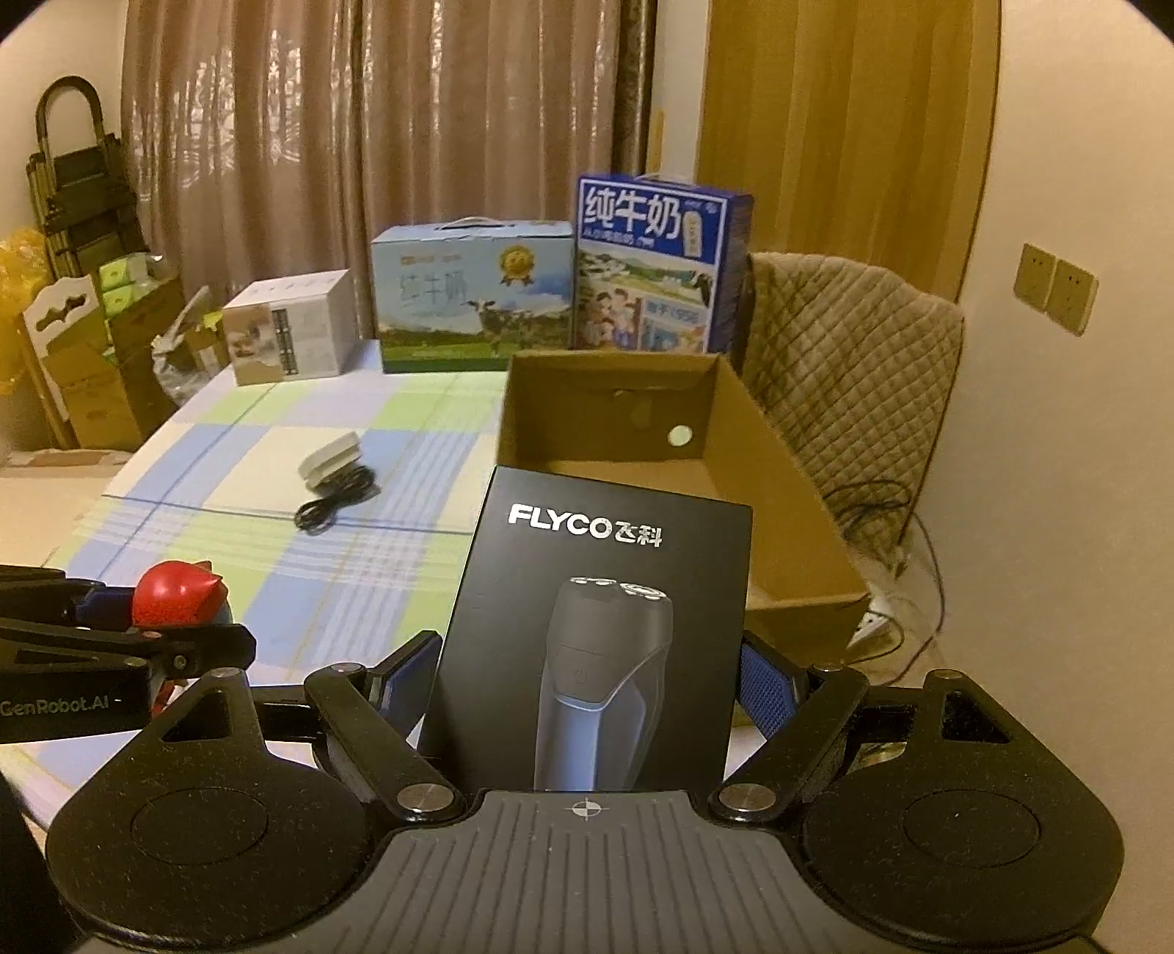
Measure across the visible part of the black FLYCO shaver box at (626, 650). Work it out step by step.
Real size ≈ 6.9 cm
Opposite edges: (451, 623), (736, 667)
Size in pixels = √((736 - 451)² + (667 - 623)²) = 288 px
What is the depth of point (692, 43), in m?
0.63
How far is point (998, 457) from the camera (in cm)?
68.1
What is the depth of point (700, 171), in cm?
67.4
